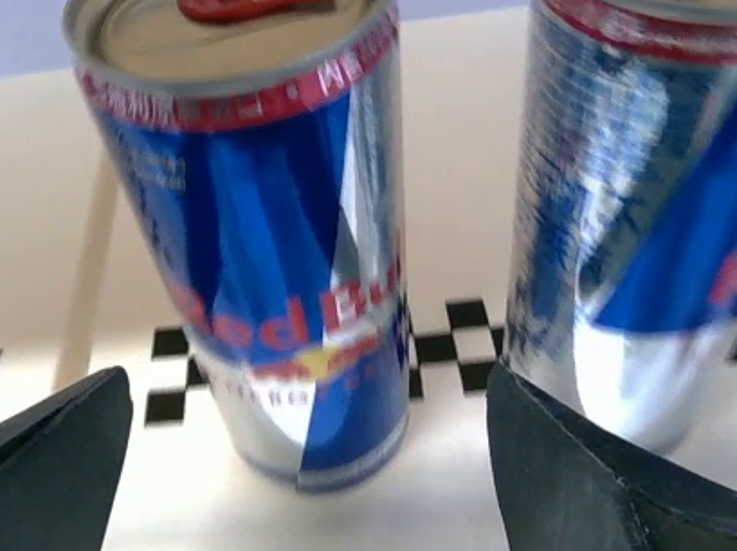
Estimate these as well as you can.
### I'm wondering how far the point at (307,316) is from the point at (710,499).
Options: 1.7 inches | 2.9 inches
2.9 inches

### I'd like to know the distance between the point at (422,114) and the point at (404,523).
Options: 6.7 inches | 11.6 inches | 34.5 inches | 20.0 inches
6.7 inches

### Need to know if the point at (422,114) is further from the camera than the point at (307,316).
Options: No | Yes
Yes

